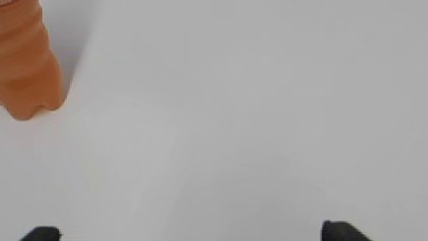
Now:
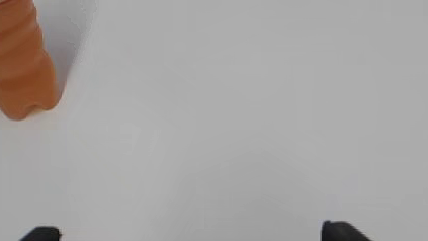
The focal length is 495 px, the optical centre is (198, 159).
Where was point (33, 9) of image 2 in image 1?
[39, 10]
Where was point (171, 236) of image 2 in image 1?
[175, 236]
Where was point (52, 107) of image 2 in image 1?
[57, 107]
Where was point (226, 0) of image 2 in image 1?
[230, 1]
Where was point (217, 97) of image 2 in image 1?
[220, 98]
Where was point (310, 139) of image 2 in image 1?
[313, 139]
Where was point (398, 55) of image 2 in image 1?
[401, 56]
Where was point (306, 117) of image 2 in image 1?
[309, 118]
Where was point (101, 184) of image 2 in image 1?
[106, 184]
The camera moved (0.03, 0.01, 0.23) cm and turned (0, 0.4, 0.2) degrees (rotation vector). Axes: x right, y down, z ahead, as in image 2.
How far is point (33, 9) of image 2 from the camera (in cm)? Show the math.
Match in image 1: (39, 10)
Lens distortion: small
Corrected for the turn = (39, 10) rotated by (0, -0.4, -0.2) degrees = (35, 10)
Parallax in x = 35 − 33 = 2 px, too small to triangulate
Depth by eye ≈ 36.1 cm
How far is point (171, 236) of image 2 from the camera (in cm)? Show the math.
Match in image 1: (175, 236)
Lens distortion: small
Corrected for the turn = (175, 236) rotated by (0, -0.4, -0.2) degrees = (172, 236)
Parallax in x = 172 − 171 = 1 px, too small to triangulate
Depth by eye ≈ 36.1 cm
